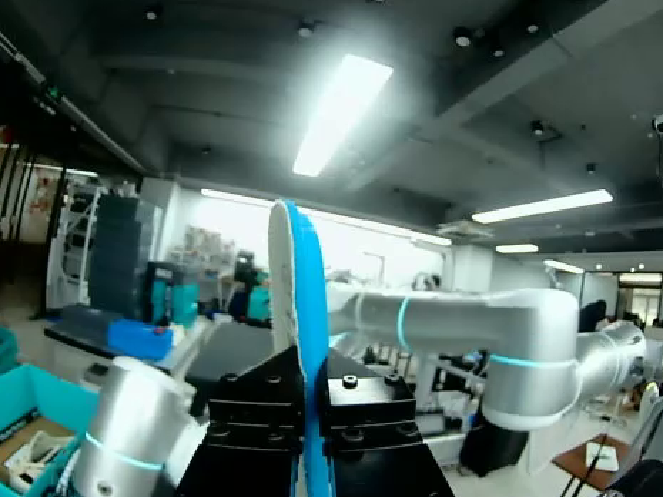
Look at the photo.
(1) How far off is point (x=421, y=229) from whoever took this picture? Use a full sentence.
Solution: Point (x=421, y=229) appears at a camera distance of 493.6 cm.
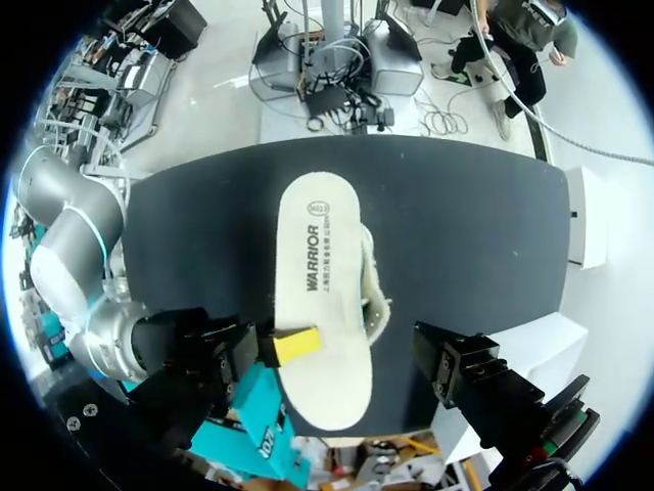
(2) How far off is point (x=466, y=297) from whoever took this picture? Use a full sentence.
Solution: Point (x=466, y=297) appears at a camera distance of 34.1 cm.
